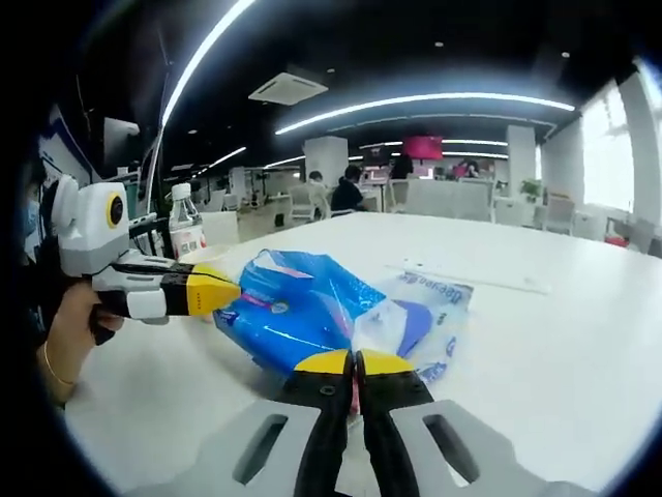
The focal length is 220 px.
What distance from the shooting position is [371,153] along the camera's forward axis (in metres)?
3.641

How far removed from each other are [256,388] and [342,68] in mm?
3636

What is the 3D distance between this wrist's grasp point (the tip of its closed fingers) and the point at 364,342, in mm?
6

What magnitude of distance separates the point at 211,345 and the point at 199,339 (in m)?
0.025

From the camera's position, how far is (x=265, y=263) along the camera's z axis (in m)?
0.181

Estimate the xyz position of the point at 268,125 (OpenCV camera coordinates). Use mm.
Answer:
(-1947, -2948, 4271)

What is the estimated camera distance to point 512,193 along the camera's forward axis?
408.1 cm

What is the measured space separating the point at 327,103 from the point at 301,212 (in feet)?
7.563

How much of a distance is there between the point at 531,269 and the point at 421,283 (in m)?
0.272

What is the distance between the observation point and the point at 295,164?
493.5 cm

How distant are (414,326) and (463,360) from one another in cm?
6.2

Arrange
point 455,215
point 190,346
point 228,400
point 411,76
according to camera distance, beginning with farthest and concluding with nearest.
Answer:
point 411,76 > point 455,215 > point 190,346 > point 228,400

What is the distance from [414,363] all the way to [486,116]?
572.7 cm

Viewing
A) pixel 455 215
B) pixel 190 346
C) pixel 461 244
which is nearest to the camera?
pixel 190 346

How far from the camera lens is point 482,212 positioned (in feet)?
3.199

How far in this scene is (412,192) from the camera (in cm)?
116.1

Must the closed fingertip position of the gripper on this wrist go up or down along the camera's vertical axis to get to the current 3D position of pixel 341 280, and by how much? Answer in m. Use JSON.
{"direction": "up", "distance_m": 0.033}

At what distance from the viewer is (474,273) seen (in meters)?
0.338

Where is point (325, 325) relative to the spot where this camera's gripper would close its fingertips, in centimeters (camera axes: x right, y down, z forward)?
(-2.9, -0.5, 1.4)

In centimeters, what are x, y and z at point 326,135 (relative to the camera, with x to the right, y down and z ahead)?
(-62.8, -290.8, 491.7)

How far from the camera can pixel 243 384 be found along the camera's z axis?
0.147 meters

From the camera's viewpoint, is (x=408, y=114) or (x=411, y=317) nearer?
(x=411, y=317)

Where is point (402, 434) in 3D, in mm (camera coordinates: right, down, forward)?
(14, 50, 44)

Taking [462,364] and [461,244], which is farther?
[461,244]

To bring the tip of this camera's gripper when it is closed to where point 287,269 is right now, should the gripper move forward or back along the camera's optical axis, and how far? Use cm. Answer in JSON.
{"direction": "forward", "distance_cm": 4.9}

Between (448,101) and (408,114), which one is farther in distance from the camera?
(408,114)

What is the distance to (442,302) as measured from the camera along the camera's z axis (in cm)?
23.5
